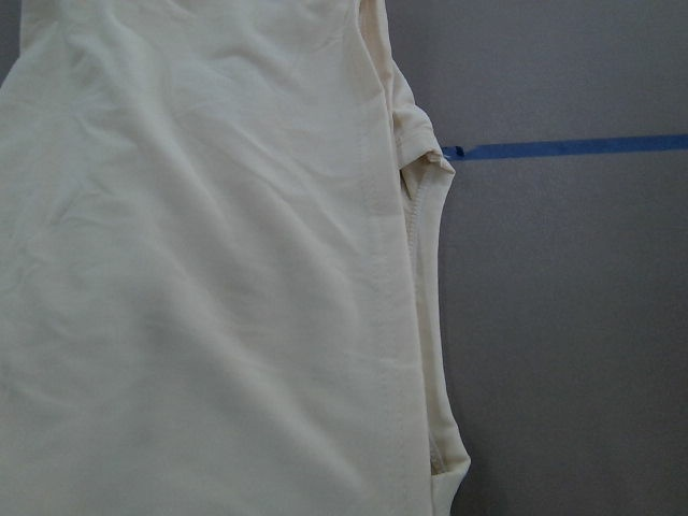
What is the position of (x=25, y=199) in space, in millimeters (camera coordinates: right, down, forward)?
(-189, -34, 292)

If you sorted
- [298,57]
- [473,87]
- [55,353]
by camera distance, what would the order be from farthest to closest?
[298,57], [473,87], [55,353]

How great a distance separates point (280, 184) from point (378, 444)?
15.1cm

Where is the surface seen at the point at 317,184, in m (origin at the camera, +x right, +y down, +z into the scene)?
(-0.016, -0.041, 0.286)

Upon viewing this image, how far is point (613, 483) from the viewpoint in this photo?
20.8 cm

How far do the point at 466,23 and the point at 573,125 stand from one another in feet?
0.343

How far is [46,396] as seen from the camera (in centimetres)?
23.5

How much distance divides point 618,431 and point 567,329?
0.159 feet

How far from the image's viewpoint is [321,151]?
11.59 inches

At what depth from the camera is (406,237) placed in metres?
0.263

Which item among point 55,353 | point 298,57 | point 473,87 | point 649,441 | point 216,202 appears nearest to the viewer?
point 649,441

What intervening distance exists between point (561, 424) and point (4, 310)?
0.280 m

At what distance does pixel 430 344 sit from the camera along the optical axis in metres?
0.238

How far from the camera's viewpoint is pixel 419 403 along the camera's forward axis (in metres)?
0.224

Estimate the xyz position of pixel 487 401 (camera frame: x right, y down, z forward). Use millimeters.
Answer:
(65, 66, 227)

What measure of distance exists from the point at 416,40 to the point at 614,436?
25.9cm

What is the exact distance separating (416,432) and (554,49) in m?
0.249

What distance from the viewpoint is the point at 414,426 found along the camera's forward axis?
22.1 centimetres

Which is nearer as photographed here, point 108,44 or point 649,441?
point 649,441

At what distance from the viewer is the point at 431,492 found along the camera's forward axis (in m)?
0.211

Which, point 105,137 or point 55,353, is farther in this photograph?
point 105,137

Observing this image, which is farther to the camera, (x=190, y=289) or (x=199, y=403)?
(x=190, y=289)

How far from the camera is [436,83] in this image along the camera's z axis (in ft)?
1.023
